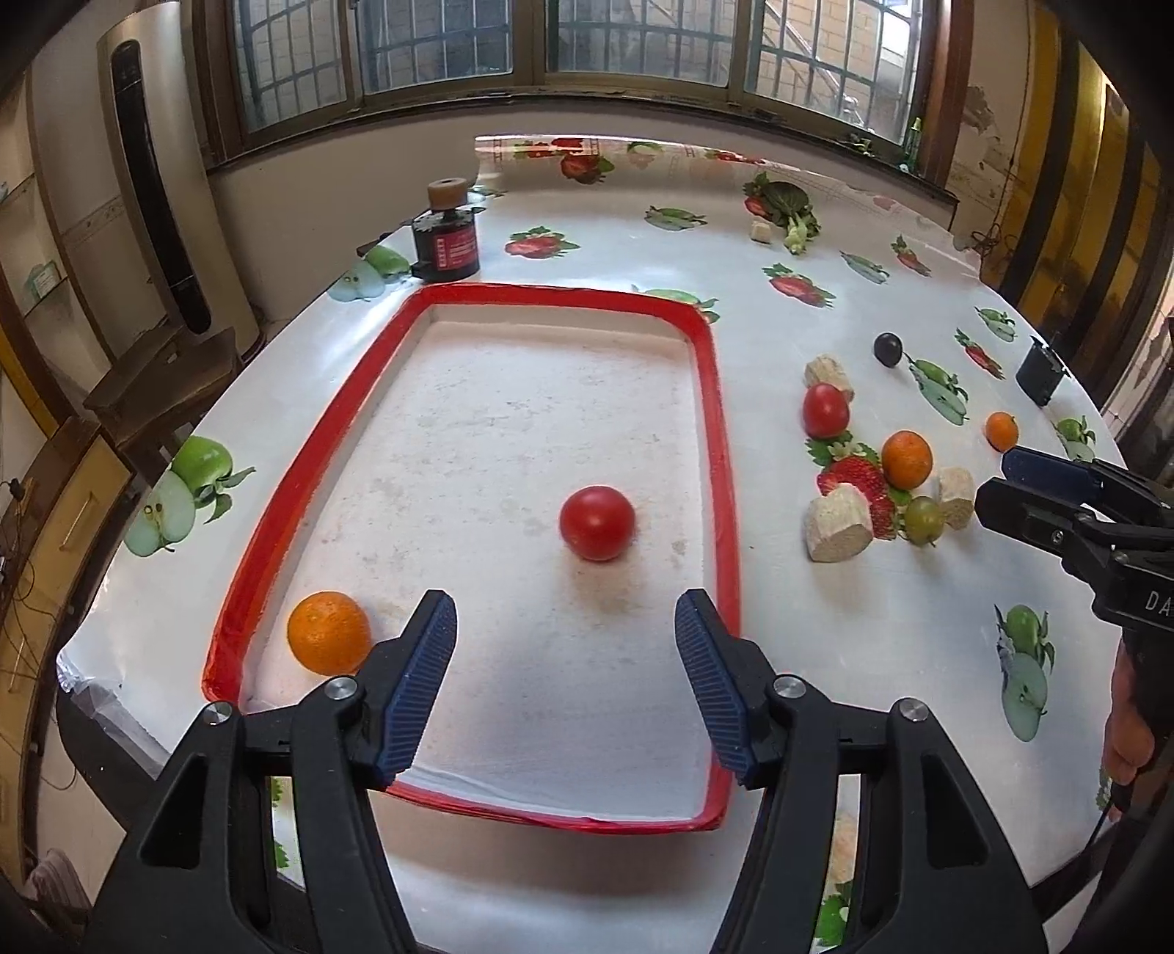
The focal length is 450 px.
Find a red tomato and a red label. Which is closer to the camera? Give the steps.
Red tomato: pixel (596, 523), depth ~ 18.2 cm
Red label: pixel (445, 245), depth ~ 34.1 cm
Depths: 18.2 < 34.1
Answer: red tomato
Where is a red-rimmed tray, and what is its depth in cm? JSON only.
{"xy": [715, 439], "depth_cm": 21.8}
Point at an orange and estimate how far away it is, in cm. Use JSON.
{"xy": [329, 632], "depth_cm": 14.6}
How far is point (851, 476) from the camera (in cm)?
23.3
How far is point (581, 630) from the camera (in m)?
0.18
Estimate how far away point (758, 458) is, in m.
0.24
